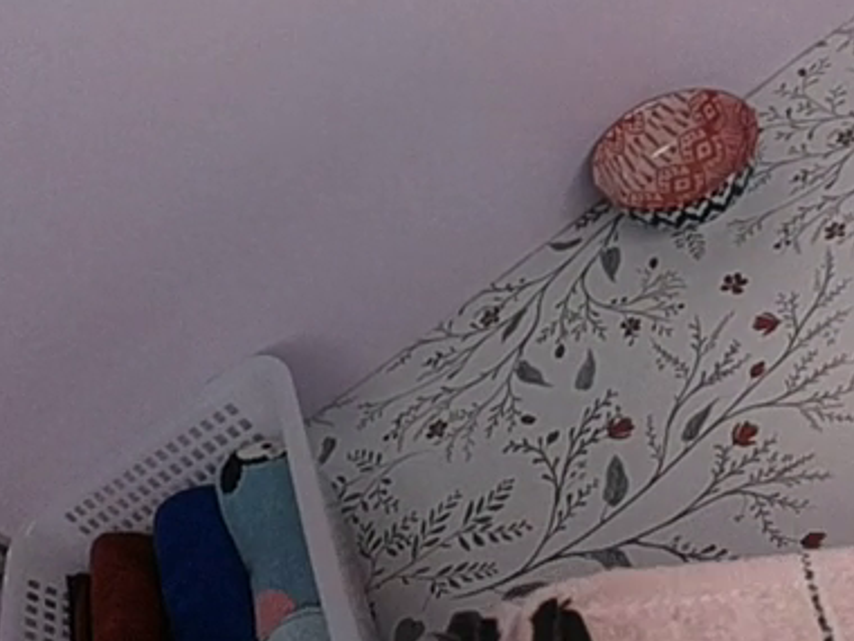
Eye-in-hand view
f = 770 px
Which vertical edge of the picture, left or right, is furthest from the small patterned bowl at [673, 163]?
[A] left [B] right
[A]
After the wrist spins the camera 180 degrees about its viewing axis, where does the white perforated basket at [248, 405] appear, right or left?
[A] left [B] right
[B]
